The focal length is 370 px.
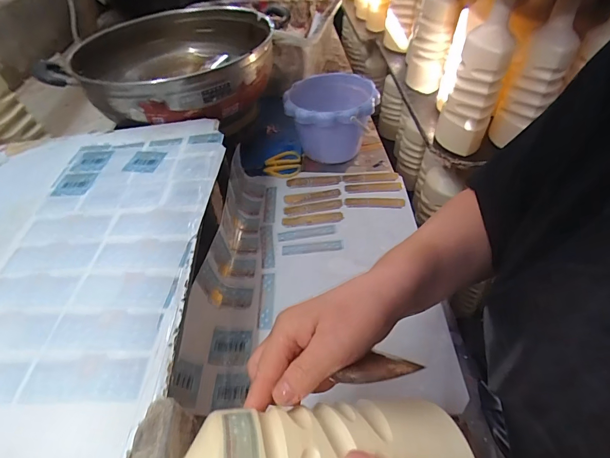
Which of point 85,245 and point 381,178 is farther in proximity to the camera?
point 381,178

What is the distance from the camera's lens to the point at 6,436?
0.269 m

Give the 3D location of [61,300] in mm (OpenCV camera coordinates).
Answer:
(-226, 66, 346)

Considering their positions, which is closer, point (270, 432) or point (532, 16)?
point (270, 432)

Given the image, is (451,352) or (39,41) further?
(39,41)

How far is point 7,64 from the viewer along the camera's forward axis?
3.367 ft

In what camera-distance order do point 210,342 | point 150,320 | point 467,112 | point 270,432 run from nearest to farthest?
point 270,432, point 150,320, point 210,342, point 467,112

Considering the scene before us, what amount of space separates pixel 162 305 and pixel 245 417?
13.5 cm

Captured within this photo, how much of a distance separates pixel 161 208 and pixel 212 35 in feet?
1.649

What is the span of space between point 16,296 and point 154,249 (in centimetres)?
13.1

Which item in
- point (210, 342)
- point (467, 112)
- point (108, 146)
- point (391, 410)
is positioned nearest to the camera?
point (391, 410)

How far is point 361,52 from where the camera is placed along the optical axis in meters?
1.554

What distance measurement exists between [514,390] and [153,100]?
528 mm

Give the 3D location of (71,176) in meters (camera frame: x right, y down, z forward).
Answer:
(-0.302, -0.068, 0.482)

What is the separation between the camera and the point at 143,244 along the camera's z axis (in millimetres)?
387

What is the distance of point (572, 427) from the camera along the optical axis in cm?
23.5

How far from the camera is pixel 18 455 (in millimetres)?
259

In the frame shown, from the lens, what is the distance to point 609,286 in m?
0.220

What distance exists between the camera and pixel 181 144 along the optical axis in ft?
1.667

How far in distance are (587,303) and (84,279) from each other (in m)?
0.410

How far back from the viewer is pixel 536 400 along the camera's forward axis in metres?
0.254

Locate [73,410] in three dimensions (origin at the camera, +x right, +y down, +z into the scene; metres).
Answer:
(-0.172, 0.135, 0.276)

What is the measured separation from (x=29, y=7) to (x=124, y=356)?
1245 mm
